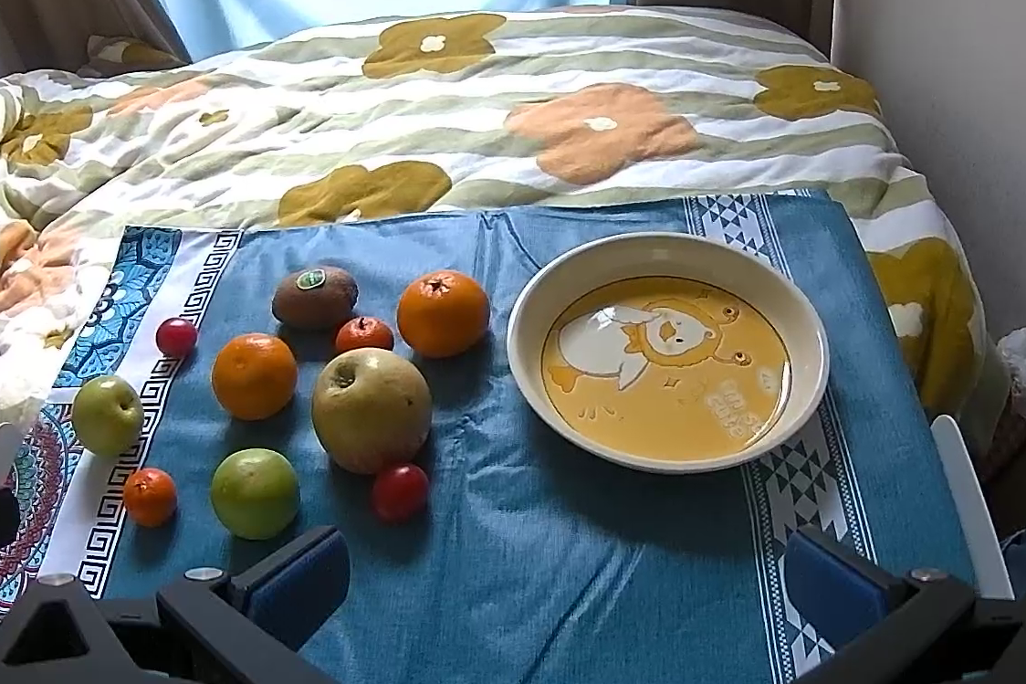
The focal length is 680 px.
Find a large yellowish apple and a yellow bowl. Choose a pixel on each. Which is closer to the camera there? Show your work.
Large yellowish apple: at (371, 397), depth: about 37.0 cm
Yellow bowl: at (651, 253), depth: about 49.3 cm
Depths: 37.0 < 49.3
Answer: large yellowish apple
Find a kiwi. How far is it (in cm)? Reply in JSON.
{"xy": [316, 298], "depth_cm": 46.5}
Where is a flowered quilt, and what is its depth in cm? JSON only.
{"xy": [12, 212], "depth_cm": 92.2}
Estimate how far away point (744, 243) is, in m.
0.531
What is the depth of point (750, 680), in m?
0.311
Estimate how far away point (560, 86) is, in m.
1.105
